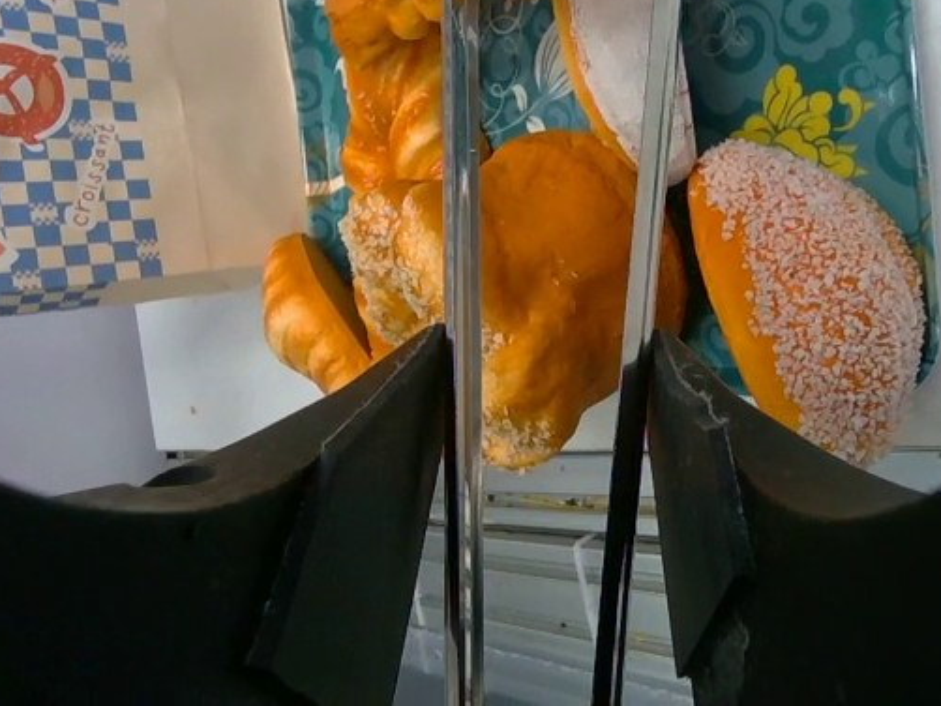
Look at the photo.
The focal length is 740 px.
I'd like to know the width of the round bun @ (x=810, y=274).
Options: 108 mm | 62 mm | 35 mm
62 mm

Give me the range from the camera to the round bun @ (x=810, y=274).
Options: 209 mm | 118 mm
209 mm

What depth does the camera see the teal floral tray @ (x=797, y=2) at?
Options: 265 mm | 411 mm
265 mm

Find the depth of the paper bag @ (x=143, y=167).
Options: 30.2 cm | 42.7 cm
42.7 cm

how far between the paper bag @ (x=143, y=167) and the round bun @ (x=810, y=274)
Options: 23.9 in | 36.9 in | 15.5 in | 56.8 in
15.5 in

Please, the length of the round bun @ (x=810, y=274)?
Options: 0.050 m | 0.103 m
0.103 m

